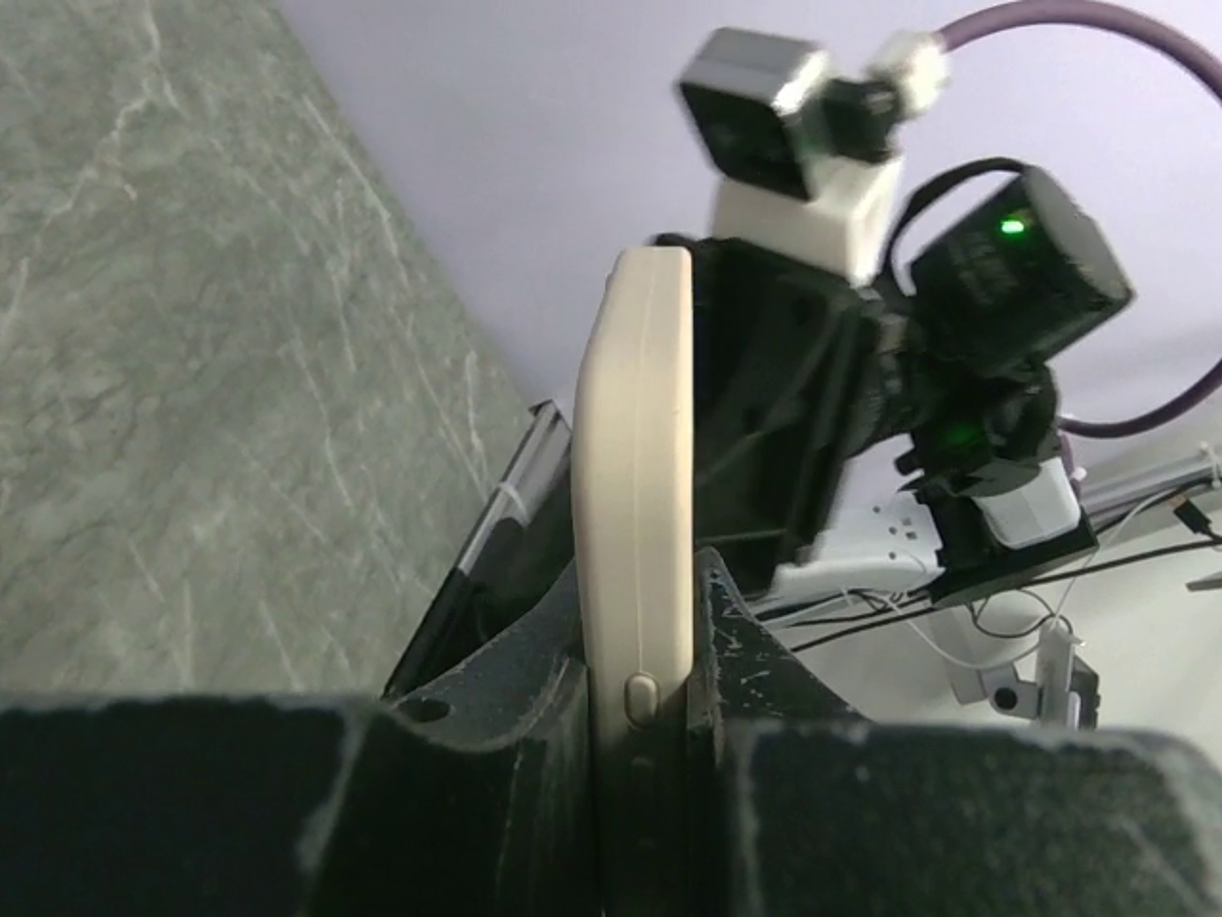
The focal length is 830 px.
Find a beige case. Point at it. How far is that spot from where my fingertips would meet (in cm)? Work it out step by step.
Where the fingertips would meet: pixel (659, 560), depth ≈ 14.9 cm
Beige case: pixel (636, 383), depth ≈ 8.2 cm
Ahead = object depth − fingertip depth = 8.2 − 14.9 = -6.7 cm
Right of the fingertips ≈ 0.1 cm
Down from the fingertips ≈ -2.5 cm
Distance = √(ahead² + right² + down²) = √((-6.7)² + 0.1² + (-2.5)²) = 7.2 cm
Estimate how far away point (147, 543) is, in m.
0.36
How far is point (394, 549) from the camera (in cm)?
50.7
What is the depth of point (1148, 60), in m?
0.63
